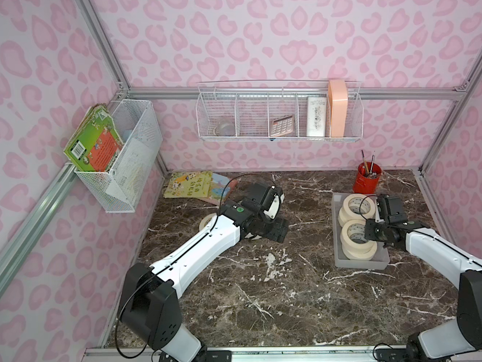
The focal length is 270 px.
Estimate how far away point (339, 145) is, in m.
1.179
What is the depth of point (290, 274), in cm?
92.2
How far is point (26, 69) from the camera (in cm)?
61.2
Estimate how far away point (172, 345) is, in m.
0.545
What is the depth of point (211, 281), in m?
0.913
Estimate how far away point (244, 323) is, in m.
0.827
